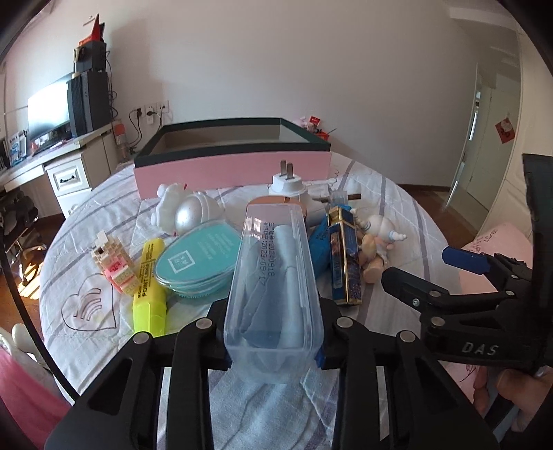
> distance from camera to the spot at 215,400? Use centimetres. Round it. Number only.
9
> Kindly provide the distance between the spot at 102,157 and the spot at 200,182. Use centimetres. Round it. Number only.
112
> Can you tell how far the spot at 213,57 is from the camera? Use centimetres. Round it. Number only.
100
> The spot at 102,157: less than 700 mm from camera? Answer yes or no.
no
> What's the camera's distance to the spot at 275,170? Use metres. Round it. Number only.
0.29
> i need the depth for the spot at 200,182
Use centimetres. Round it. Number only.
27
